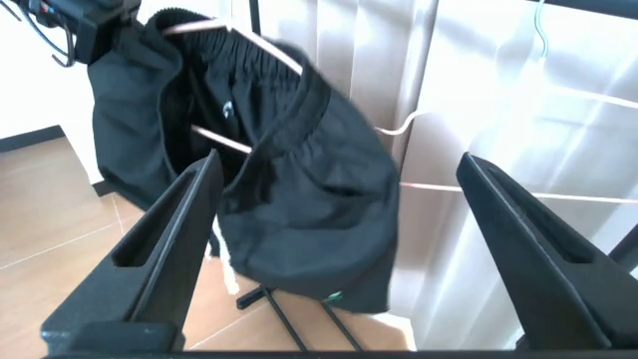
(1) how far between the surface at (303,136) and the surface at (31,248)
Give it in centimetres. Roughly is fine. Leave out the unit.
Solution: 169
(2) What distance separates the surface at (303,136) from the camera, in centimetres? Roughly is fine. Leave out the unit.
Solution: 36
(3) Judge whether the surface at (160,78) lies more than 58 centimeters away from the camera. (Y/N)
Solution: N
